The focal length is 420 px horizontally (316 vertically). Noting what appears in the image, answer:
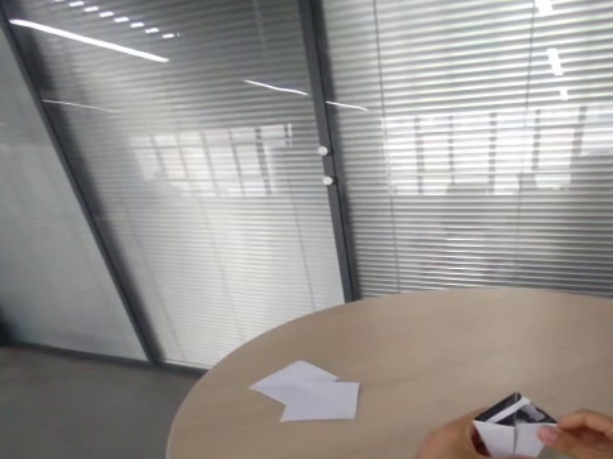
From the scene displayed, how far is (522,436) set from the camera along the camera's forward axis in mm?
273

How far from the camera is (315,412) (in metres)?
0.480

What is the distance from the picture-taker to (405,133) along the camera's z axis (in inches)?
281.08

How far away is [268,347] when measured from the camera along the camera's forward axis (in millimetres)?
721

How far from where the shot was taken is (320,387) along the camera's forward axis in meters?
0.540

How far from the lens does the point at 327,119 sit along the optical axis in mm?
1335

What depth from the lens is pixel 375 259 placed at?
1.459m

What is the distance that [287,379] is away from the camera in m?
0.581
